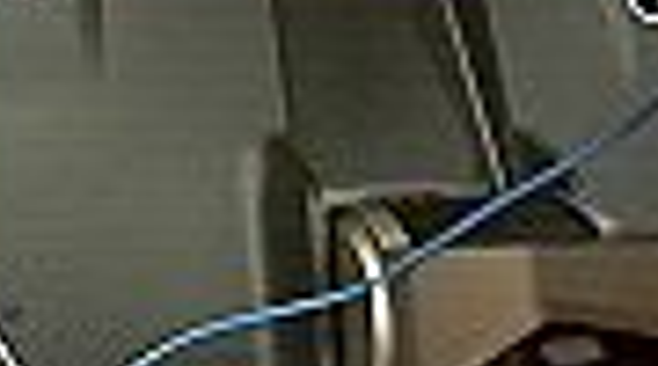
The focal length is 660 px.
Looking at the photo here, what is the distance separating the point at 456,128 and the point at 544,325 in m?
0.25

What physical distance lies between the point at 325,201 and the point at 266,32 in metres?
0.13

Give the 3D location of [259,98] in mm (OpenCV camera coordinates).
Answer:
(-48, -57, 445)

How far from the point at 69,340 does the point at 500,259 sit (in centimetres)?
24.8

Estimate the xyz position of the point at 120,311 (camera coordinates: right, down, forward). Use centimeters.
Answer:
(-12.6, 7.7, 40.0)

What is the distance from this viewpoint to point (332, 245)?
0.42m

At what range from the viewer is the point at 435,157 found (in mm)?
530

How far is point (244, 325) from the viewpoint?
0.41 m

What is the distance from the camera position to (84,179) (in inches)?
15.97

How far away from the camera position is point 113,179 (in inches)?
16.19

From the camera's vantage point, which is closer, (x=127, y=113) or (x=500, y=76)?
(x=127, y=113)

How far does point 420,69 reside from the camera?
1.772 feet

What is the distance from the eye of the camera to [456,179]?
53.3 centimetres

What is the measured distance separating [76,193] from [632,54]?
48.1cm

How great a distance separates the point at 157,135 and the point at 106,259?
0.08 m

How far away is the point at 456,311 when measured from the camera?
356 mm

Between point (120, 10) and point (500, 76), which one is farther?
point (500, 76)

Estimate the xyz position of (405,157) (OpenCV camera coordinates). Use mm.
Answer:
(58, -21, 520)

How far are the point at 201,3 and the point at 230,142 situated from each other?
99 millimetres

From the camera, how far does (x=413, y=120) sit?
1.737 feet
